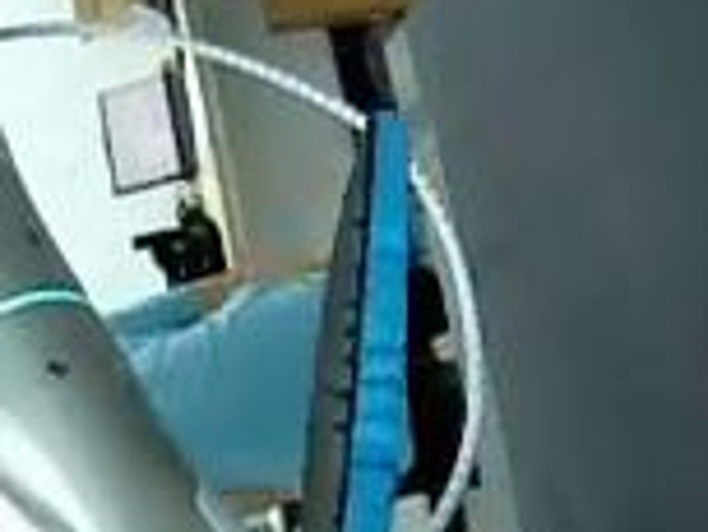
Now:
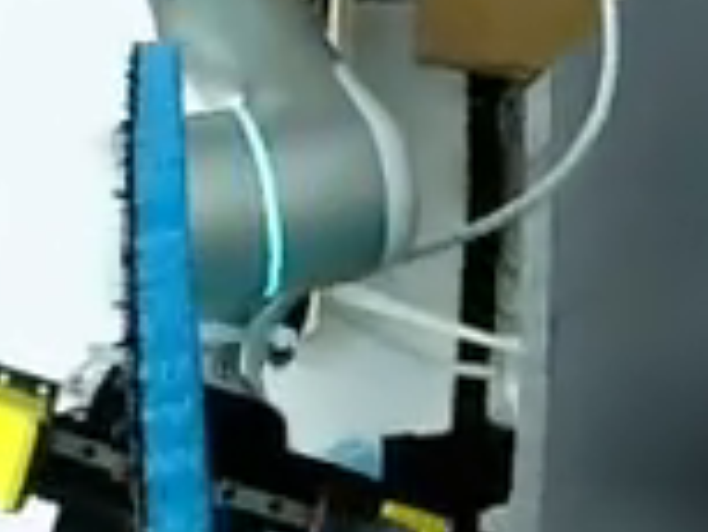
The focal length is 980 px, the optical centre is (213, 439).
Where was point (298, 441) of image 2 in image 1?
hidden
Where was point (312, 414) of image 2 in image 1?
hidden
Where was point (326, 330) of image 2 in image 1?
hidden
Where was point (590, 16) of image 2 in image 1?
out of view
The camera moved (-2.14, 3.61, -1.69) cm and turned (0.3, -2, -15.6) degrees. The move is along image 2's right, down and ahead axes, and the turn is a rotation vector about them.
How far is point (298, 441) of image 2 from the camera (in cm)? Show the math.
Same point in image 1: hidden, so can't triangulate
Estimated depth ≈ 314.6 cm
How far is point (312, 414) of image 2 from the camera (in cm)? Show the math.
Same point in image 1: hidden, so can't triangulate
Estimated depth ≈ 314.8 cm
